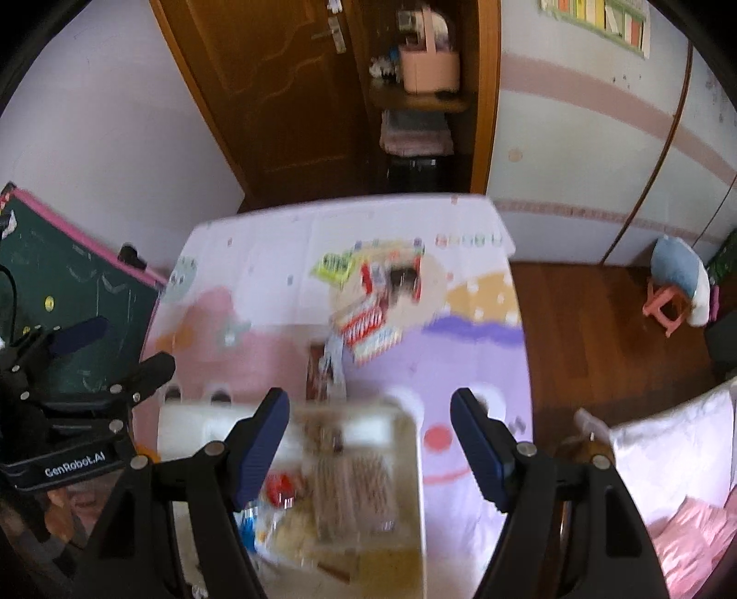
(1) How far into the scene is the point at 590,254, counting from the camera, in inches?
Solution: 40.3 inches
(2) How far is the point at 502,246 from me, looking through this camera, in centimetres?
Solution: 40.9 centimetres
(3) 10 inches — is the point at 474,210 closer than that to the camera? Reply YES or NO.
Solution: NO
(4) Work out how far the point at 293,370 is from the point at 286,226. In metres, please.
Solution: 0.287 metres
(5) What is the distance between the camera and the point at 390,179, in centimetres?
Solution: 112.1 centimetres
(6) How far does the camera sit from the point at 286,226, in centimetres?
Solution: 50.4 centimetres
